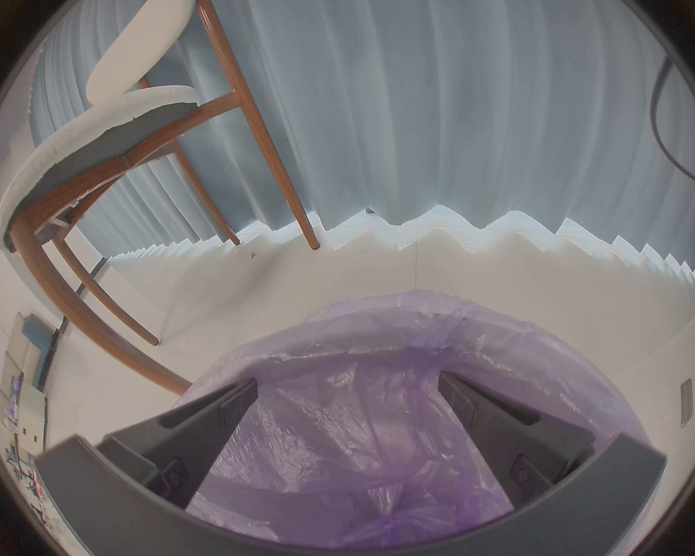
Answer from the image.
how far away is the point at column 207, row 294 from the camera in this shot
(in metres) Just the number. 0.513
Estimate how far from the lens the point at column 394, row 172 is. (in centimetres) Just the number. 36.1
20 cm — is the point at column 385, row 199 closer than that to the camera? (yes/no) No
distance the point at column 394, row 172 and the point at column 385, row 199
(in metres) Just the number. 0.077
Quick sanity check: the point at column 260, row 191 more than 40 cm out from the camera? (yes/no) Yes
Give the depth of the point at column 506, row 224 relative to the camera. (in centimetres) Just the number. 43.8
